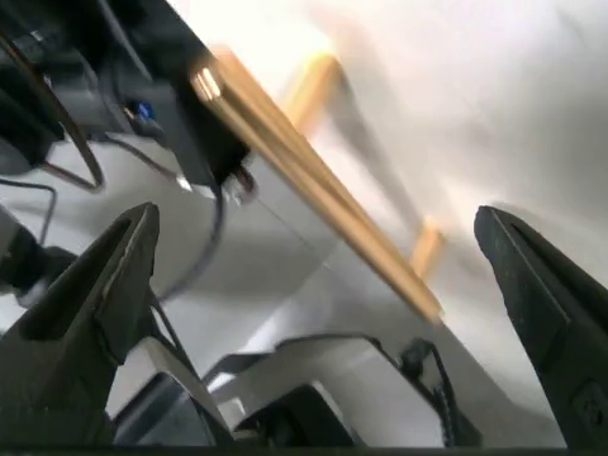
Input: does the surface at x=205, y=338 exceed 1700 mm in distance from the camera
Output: No.
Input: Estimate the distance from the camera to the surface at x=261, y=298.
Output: 930 mm.
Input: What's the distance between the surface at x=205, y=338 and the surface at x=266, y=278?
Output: 201 mm.
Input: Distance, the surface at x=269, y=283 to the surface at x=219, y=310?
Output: 123 mm.
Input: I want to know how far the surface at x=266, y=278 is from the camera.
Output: 903 mm.
